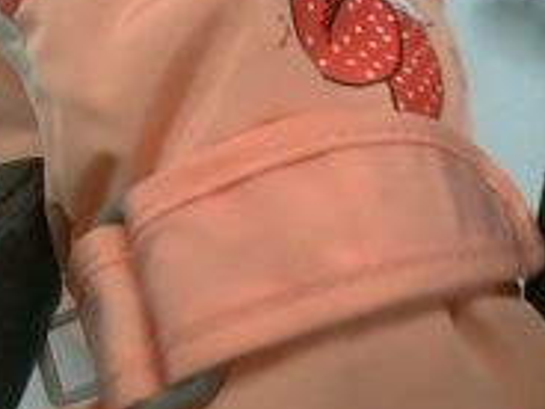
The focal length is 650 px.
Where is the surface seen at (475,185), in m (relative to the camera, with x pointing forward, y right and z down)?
(0.084, 0.026, -0.002)

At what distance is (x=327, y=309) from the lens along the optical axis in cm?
6.8

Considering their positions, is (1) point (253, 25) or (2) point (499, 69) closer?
(1) point (253, 25)

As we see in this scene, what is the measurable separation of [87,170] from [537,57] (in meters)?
0.179

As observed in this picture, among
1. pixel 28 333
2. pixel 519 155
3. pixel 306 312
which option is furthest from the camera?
pixel 519 155

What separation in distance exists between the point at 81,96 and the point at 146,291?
0.027m

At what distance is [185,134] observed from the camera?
0.081 m

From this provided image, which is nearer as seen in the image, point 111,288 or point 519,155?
point 111,288

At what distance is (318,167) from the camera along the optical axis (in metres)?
0.075

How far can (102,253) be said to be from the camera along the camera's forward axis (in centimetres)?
7.7

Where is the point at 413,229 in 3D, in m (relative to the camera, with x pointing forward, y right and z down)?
(0.074, 0.016, 0.003)

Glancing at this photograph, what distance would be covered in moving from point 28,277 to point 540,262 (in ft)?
0.239

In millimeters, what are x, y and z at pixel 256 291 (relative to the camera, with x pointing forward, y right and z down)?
(69, -2, 9)

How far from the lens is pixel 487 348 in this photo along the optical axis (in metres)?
0.076

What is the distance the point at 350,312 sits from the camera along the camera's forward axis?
2.69 inches

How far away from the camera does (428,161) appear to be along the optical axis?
0.259 ft

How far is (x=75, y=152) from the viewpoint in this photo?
83mm

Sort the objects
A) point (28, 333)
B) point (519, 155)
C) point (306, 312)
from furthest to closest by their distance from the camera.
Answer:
point (519, 155) > point (28, 333) > point (306, 312)

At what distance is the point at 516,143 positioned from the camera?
202 mm
